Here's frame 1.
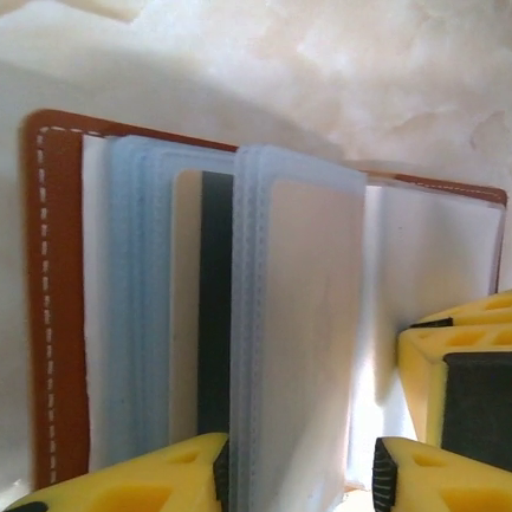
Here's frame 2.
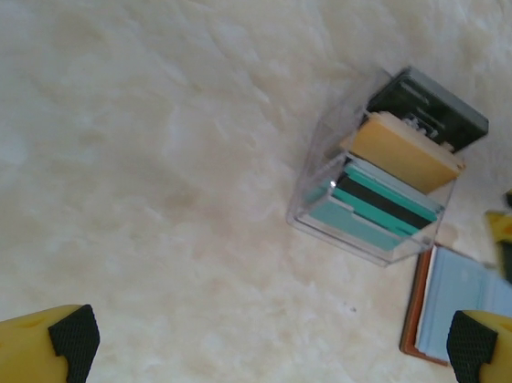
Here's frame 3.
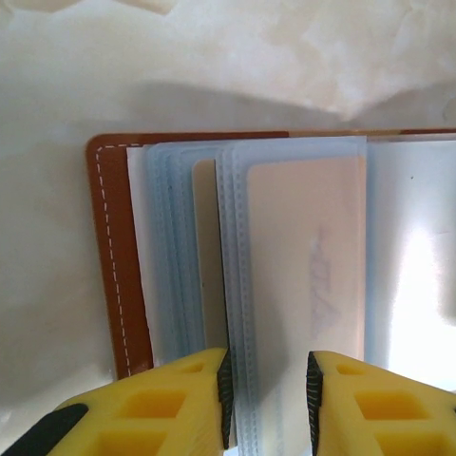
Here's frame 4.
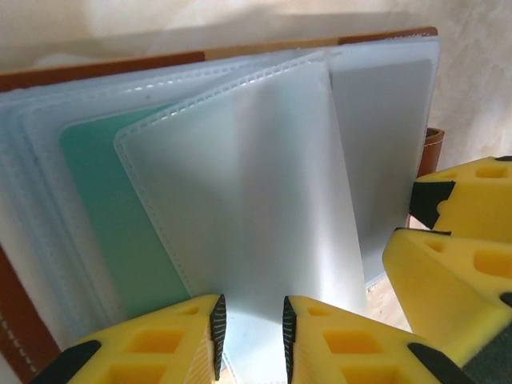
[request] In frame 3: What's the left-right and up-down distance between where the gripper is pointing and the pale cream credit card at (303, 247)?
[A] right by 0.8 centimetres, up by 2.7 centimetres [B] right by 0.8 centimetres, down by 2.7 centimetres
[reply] A
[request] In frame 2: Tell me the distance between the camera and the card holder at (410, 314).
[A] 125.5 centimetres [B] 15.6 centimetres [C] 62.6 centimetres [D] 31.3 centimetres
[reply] D
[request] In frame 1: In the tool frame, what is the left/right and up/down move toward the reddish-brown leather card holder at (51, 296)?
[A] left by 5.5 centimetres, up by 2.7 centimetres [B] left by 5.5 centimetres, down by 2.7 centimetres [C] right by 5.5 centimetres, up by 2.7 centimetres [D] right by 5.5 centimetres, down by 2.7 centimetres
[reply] A
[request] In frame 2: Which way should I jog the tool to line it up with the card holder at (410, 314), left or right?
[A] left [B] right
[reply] B
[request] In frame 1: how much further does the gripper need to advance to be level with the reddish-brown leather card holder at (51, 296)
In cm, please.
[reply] 1.9 centimetres.
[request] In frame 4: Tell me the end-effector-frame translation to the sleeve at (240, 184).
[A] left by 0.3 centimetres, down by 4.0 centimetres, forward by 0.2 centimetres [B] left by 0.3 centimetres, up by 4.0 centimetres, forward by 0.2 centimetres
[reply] B
